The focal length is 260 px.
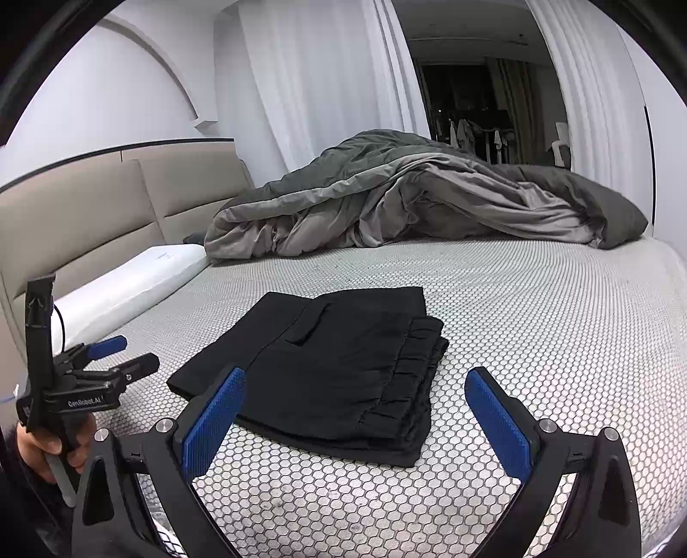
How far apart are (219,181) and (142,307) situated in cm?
128.6

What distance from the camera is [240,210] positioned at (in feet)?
2.489

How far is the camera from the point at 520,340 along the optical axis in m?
0.279

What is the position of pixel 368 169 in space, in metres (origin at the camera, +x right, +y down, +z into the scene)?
(0.048, -0.316, 0.656)

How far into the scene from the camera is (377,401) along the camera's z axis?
206mm

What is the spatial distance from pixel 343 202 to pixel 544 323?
58.1 centimetres

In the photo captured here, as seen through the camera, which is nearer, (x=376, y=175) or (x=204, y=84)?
(x=376, y=175)

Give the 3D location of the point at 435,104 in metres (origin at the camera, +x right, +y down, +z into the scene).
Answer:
(1.208, -2.599, 2.933)

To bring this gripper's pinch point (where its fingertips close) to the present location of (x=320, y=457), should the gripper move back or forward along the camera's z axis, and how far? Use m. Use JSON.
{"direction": "forward", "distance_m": 0.064}

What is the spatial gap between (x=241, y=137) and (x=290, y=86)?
1.868 feet

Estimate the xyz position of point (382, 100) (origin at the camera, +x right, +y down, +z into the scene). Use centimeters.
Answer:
(21.9, -126.3, 143.9)

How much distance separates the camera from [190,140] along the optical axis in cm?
134.4

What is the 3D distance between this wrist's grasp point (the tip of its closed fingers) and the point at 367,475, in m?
0.121

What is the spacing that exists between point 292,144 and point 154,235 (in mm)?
1196

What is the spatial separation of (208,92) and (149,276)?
1.708 meters

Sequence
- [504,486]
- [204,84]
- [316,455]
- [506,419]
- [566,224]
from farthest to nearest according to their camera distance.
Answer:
[204,84]
[566,224]
[316,455]
[504,486]
[506,419]

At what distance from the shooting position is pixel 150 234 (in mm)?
1059

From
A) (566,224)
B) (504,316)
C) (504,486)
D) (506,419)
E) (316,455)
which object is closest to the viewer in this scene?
(506,419)

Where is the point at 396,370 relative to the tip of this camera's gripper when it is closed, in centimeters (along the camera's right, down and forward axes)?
(4.3, 4.1, 10.7)

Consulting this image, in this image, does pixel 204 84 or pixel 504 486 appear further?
pixel 204 84

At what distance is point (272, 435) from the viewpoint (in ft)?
0.696

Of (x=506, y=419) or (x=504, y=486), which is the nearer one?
(x=506, y=419)

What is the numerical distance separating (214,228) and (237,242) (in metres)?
0.117

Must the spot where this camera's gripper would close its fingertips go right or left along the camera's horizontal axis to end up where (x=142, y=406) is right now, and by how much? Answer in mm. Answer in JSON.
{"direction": "left", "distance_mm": 290}

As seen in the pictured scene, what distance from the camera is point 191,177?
4.401 ft

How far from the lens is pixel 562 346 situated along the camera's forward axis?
0.243 meters

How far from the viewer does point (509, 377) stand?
0.230m
